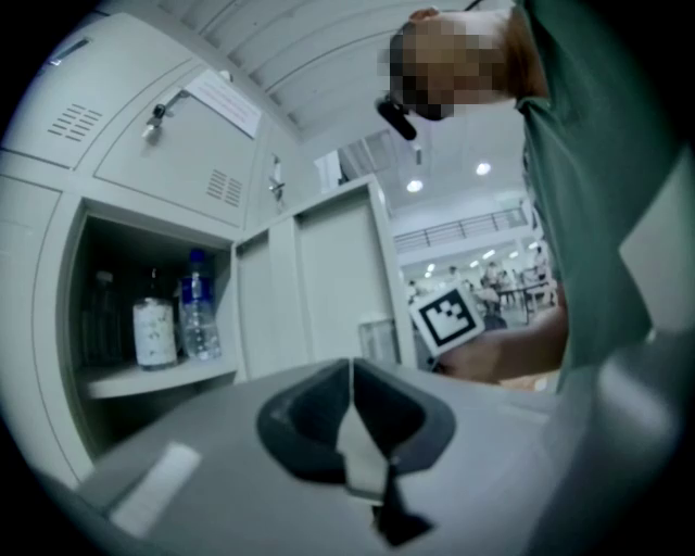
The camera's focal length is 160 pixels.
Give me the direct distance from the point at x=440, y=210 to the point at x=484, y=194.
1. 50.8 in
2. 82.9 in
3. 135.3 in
2. 82.9 in
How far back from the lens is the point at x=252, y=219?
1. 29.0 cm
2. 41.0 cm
1. 29.0 cm
